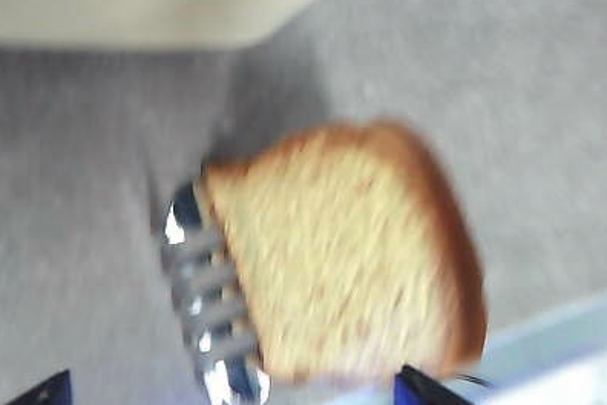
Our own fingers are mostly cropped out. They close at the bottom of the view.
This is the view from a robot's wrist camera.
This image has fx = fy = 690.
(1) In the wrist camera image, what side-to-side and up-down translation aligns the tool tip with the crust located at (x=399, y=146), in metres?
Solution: right: 0.062 m, up: 0.017 m
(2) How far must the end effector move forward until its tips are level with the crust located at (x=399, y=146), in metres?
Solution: 0.146 m
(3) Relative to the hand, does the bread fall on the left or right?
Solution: right
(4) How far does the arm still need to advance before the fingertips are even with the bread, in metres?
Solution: 0.151 m
